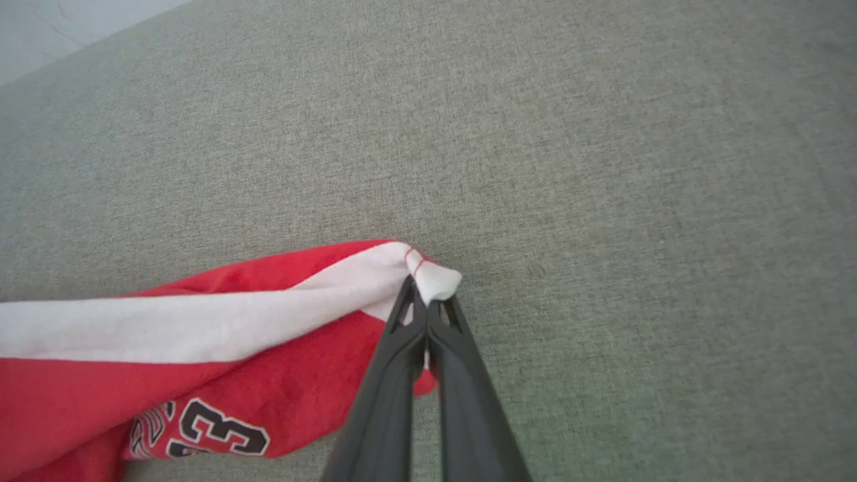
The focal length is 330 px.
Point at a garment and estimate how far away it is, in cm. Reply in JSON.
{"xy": [206, 363], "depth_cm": 11.1}
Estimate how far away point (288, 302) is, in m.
0.108
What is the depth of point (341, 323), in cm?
11.7
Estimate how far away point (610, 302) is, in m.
0.120
